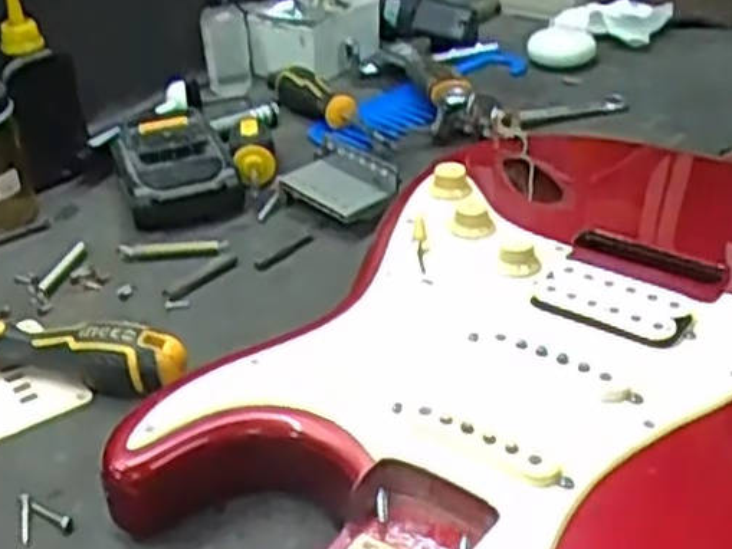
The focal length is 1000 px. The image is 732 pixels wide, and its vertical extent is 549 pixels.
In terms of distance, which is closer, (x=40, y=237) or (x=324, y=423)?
(x=324, y=423)

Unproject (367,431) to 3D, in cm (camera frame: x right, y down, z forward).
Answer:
(0.1, 6.6, 41.6)

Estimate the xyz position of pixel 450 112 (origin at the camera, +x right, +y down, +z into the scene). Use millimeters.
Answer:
(62, -118, 736)

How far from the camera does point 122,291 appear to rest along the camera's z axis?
59.4 cm

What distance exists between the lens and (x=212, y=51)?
33.92 inches

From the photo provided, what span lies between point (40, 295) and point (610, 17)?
564 mm

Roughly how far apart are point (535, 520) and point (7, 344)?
298 mm

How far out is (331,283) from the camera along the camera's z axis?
0.588 meters

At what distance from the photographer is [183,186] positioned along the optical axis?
66.6 cm

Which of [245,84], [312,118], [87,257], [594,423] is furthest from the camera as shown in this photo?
[245,84]

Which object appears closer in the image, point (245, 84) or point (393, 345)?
point (393, 345)

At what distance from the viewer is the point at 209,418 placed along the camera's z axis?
1.370 feet

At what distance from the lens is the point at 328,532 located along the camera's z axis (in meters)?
0.423

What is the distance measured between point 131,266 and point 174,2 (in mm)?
300

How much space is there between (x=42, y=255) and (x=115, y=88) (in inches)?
8.88

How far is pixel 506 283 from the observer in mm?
500

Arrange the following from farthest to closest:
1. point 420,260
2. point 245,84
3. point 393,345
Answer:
point 245,84, point 420,260, point 393,345

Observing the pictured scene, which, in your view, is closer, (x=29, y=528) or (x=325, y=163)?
(x=29, y=528)

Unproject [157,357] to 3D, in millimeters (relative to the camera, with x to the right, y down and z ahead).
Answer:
(-104, 41, 495)

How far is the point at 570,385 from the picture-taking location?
1.376ft

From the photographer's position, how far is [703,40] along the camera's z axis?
852 mm

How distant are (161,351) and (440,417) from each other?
16.3cm

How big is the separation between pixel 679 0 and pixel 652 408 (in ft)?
1.886
